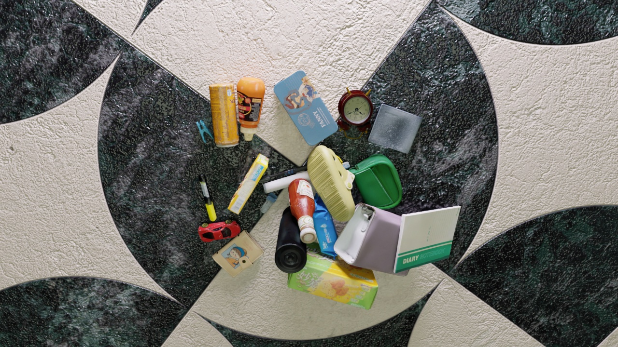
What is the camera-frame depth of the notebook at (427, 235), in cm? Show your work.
Opposite edges: (459, 206), (394, 272)
Real size across the line of sight: about 23.2 cm
Size in pixels = sqrt((459 - 394)^2 + (272 - 206)^2) = 93 px
Focal length: about 440 px
Depth = focal length * real size / size in pixels = 440 * 23.2 / 93 = 109.8 cm
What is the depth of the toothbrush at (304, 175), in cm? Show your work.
Opposite edges: (264, 189), (348, 162)
Real size across the line of sight: about 22.2 cm
Size in pixels = sqrt((348 - 264)^2 + (189 - 162)^2) = 88 px
Depth = focal length * real size / size in pixels = 440 * 22.2 / 88 = 111.0 cm
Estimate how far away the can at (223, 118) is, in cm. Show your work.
Opposite edges: (221, 83), (227, 147)
Real size across the line of sight: about 15.2 cm
Size in pixels = sqrt((227 - 221)^2 + (147 - 83)^2) = 64 px
Depth = focal length * real size / size in pixels = 440 * 15.2 / 64 = 104.5 cm
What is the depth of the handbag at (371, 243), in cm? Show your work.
Opposite edges: (359, 204), (406, 274)
Real size across the line of sight: about 20.8 cm
Size in pixels = sqrt((406 - 359)^2 + (274 - 204)^2) = 84 px
Depth = focal length * real size / size in pixels = 440 * 20.8 / 84 = 109.0 cm
